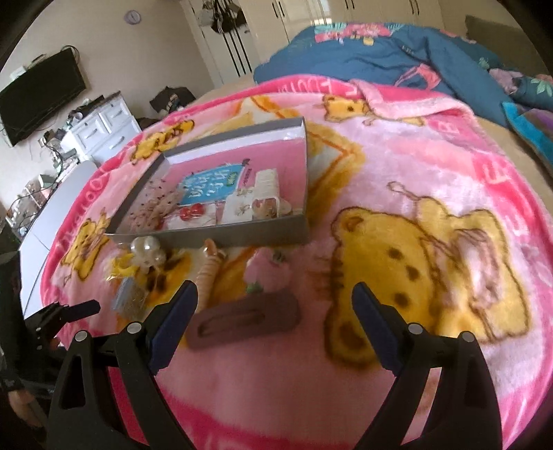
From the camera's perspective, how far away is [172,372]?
14.0 cm

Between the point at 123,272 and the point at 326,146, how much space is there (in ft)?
1.12

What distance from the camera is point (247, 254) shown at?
0.697 ft

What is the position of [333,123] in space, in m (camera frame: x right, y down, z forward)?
(0.109, -0.193, 0.348)

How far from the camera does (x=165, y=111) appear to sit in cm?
164.4

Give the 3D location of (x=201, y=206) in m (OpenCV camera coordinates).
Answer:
(-0.091, -0.027, 0.252)

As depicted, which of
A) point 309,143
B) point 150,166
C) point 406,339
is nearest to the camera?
point 406,339

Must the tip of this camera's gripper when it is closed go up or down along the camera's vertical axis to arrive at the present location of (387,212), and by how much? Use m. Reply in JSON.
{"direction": "up", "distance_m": 0.052}

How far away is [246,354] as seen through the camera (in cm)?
14.2

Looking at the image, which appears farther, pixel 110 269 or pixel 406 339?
pixel 110 269

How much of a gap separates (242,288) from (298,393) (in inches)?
4.13

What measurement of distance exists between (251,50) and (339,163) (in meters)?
3.26

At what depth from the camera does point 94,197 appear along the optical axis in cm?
44.8

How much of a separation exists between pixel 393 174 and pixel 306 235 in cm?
13.9

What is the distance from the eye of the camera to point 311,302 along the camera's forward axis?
161 millimetres

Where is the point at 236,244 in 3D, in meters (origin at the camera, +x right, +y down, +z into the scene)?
(-0.039, 0.017, 0.217)

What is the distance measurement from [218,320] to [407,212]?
0.20 meters

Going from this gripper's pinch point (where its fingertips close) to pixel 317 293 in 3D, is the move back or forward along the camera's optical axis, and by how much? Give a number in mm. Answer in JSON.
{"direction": "forward", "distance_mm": 36}

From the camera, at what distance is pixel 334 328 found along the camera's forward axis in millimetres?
140

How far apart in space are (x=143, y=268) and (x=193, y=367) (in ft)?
0.49

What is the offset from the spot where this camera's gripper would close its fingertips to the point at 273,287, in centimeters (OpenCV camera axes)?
(-0.2, 0.9, 2.6)

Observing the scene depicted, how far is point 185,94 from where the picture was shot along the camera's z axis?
1.80m

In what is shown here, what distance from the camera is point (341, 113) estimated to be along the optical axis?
36.1 cm

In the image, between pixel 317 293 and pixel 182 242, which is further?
pixel 182 242

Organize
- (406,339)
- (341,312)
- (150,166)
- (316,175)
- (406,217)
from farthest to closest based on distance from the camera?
(150,166)
(316,175)
(406,217)
(341,312)
(406,339)

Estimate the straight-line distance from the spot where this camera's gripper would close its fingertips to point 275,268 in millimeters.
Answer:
30

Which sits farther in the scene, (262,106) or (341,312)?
(262,106)
